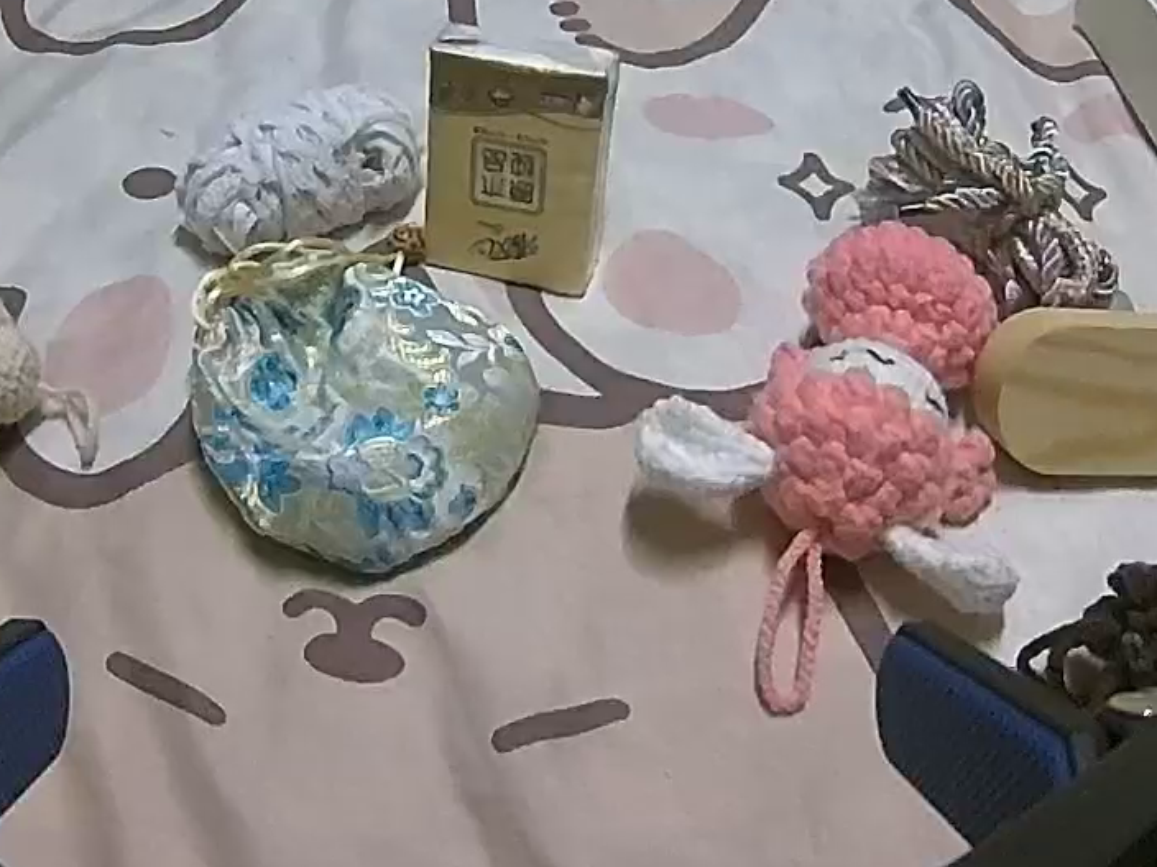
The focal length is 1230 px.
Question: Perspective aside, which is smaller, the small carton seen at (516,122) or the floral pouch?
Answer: The small carton

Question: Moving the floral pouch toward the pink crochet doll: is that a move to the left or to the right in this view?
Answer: Right

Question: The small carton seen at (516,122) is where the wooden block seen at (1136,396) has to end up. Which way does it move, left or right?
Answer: Left

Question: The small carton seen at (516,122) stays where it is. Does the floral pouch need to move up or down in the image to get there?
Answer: Up

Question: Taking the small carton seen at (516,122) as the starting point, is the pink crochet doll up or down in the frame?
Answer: Down

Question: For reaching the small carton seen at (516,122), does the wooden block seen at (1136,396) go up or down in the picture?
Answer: Up

